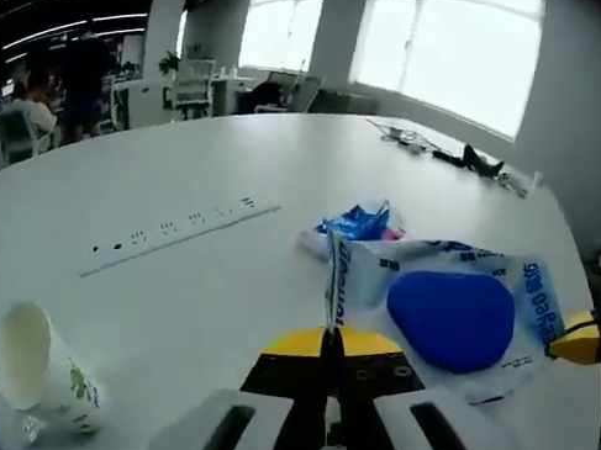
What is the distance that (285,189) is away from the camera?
1.421ft

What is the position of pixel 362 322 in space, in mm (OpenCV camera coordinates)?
(33, 53, 132)

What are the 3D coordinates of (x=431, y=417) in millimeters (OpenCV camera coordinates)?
(33, 51, 48)

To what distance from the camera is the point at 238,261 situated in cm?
27.5

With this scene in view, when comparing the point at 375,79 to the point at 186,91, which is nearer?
the point at 375,79

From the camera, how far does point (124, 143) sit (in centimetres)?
54.0

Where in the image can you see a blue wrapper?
[359,220]

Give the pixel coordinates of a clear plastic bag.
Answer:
[458,316]

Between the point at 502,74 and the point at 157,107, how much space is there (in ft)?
10.811

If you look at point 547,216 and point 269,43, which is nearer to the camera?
point 547,216

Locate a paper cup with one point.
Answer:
(26, 366)

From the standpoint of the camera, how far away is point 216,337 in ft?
0.642

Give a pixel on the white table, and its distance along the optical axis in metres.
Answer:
[211,160], 0.494 metres

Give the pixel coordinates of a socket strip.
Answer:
(173, 228)

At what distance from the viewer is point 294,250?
0.305 m

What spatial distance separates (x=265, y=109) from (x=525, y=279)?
86.02 inches

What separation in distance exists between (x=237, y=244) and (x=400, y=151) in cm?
69.2

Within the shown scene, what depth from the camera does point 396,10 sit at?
1.779 m

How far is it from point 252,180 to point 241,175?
0.028 metres

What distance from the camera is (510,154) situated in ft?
4.909

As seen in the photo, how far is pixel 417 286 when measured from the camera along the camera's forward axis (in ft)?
0.493

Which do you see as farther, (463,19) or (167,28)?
(167,28)
